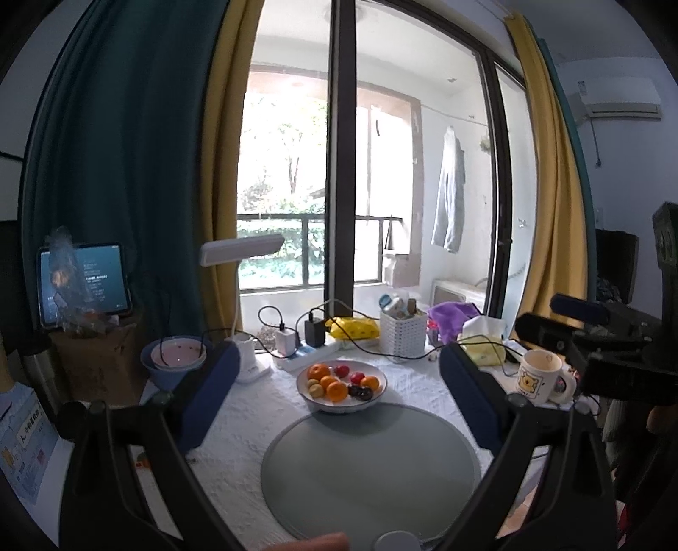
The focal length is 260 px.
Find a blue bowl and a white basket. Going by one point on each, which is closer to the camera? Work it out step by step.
Blue bowl: pixel (165, 379), depth ~ 37.2 cm
White basket: pixel (401, 337), depth ~ 58.8 cm
Comparison: 37.2 < 58.8
Answer: blue bowl
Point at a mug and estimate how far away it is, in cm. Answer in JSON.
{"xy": [542, 377], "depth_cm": 34.9}
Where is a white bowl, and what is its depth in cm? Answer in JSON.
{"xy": [375, 371], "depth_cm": 52.0}
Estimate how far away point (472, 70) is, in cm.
94.0
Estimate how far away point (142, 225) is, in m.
0.482
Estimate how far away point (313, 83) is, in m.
0.691
